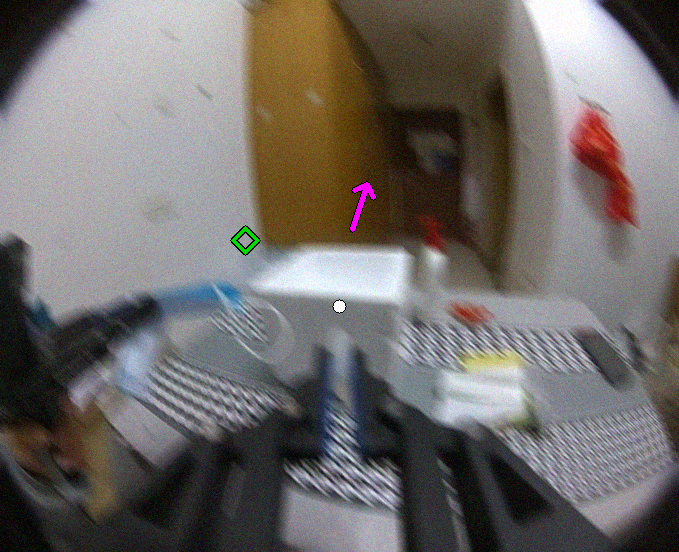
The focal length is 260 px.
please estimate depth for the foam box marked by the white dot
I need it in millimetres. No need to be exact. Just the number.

273

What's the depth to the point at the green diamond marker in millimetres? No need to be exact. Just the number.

1597

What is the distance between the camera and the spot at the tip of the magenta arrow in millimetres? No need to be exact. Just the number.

2122

